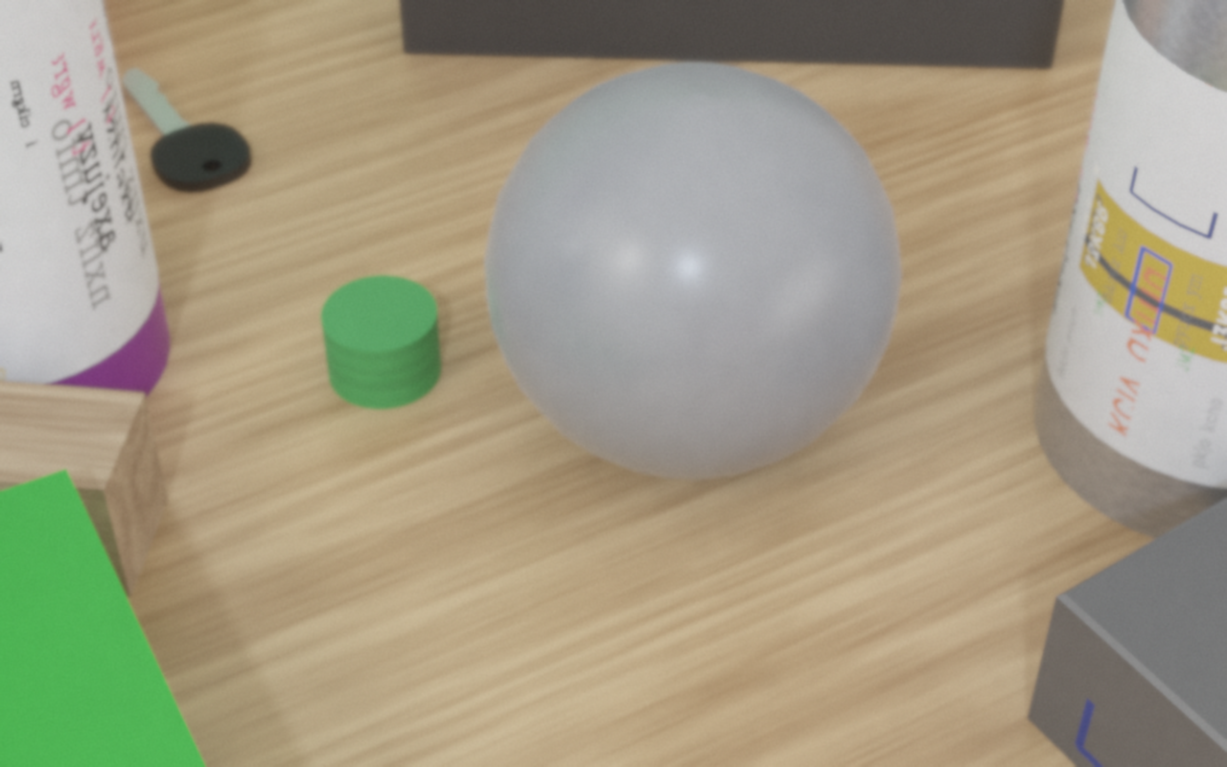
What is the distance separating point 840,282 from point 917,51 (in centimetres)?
14.2

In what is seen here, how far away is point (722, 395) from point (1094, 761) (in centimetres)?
7.6

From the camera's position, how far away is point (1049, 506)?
1.087 feet

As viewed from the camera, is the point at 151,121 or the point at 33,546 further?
the point at 151,121

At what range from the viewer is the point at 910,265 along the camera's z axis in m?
0.378

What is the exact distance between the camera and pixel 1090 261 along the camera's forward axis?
309 millimetres

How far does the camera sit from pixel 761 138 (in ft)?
0.971

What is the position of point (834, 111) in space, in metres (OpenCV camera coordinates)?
(0.047, -0.057, 0.414)

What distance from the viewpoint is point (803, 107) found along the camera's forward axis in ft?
1.004

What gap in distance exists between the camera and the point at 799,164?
0.296 meters

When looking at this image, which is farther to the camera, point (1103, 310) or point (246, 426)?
point (246, 426)

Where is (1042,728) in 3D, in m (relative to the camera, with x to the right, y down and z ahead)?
(0.064, 0.052, 0.295)

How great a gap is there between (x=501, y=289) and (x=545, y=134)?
1.00 inches

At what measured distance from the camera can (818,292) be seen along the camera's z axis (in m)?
0.294

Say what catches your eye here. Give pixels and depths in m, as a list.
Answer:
- ball (692,270): 0.289 m
- cap (381,341): 0.340 m

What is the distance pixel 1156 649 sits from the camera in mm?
271

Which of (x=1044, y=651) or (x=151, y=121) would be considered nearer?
(x=1044, y=651)

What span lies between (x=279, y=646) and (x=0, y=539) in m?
0.049
